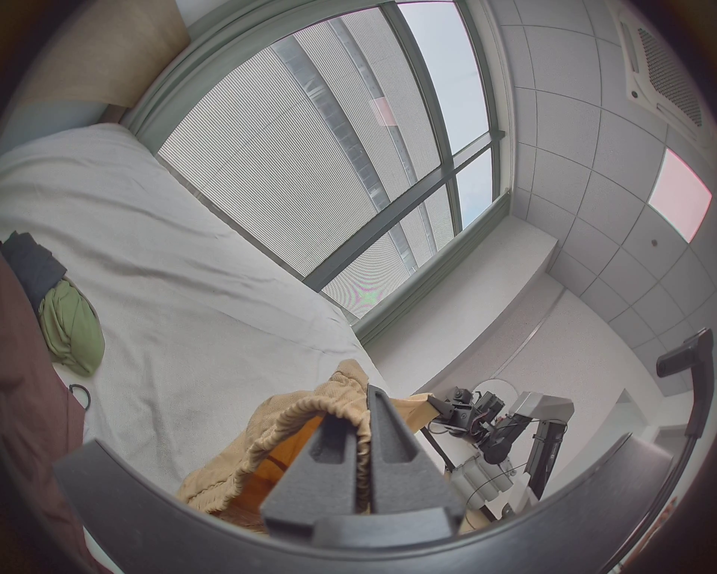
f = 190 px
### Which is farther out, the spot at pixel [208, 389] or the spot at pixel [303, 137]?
the spot at pixel [303, 137]

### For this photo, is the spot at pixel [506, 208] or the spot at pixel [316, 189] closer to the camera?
the spot at pixel [316, 189]

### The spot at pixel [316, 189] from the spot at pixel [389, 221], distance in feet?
~2.0 feet

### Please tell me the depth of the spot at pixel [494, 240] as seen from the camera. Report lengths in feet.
~7.2 feet

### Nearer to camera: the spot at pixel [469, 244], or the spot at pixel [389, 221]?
the spot at pixel [389, 221]

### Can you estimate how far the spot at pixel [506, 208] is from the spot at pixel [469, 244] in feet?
~3.0 feet

